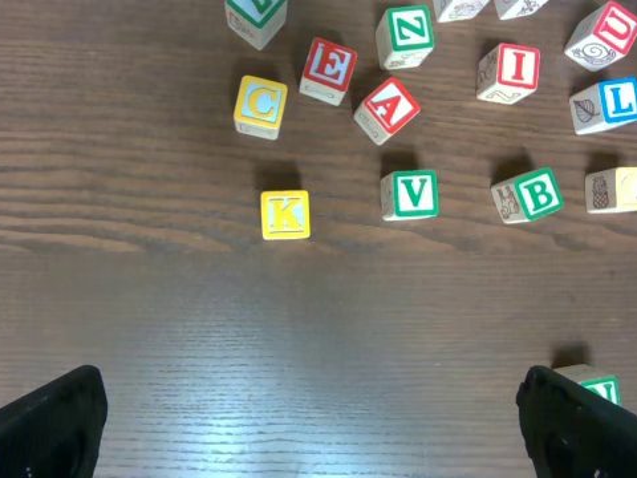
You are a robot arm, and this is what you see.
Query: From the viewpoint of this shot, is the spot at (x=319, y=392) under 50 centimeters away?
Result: Yes
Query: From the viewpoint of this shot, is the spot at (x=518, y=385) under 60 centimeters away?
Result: Yes
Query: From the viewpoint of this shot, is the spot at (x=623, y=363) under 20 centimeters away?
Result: No
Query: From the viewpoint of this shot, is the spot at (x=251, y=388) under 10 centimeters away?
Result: No
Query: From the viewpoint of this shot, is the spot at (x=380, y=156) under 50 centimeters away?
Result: Yes
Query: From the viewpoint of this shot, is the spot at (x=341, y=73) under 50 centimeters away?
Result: Yes
